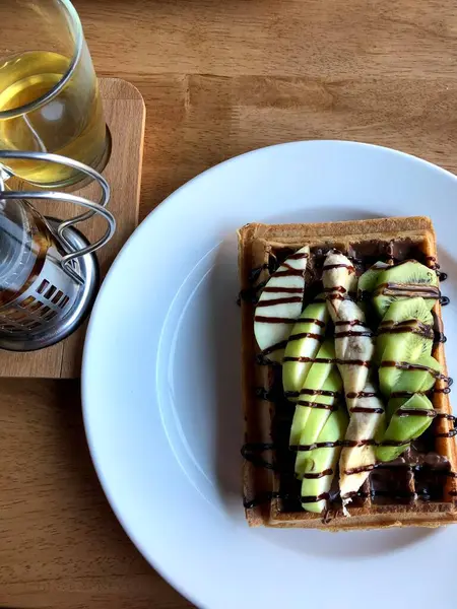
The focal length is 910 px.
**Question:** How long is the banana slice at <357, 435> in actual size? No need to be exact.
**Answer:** Approximately 7 cm.

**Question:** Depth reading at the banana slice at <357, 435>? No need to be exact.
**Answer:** 51 cm.

